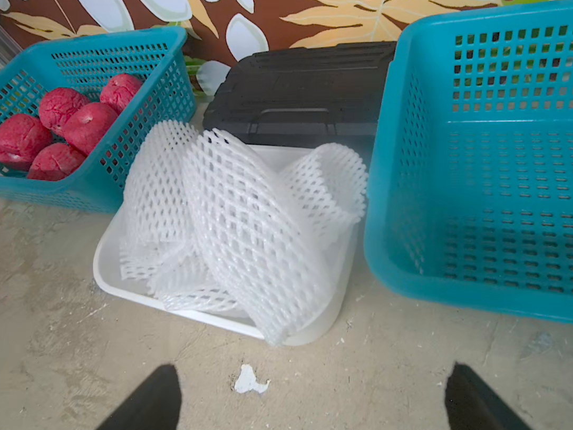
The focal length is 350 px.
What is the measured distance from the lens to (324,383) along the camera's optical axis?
292 millimetres

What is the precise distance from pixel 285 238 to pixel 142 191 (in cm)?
17.5

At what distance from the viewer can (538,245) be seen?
285 mm

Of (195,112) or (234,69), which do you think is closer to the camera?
(234,69)

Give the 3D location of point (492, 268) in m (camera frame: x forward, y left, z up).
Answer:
(0.289, -0.171, -0.041)

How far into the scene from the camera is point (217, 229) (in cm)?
23.5

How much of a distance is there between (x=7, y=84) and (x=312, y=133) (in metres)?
0.540

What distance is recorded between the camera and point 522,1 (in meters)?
0.330

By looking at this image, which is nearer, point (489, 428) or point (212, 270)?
point (489, 428)

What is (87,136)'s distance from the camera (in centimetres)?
47.6

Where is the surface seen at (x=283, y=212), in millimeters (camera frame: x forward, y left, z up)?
(225, 1, 2)

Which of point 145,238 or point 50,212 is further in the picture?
point 50,212

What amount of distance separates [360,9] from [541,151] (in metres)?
0.241

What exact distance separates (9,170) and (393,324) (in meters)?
0.617

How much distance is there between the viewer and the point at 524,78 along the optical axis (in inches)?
12.60

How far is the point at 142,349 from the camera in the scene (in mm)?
363

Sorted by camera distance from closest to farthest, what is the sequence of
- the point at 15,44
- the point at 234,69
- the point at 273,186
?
the point at 273,186, the point at 234,69, the point at 15,44

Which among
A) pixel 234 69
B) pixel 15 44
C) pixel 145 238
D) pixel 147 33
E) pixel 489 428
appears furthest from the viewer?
pixel 15 44

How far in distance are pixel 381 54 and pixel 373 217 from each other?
22.5cm

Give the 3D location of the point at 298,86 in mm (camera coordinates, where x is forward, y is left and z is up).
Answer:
(390, -14, 135)

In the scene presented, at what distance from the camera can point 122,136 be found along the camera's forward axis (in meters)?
0.408

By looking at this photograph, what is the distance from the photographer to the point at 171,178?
1.058 ft

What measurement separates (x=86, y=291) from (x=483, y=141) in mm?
459
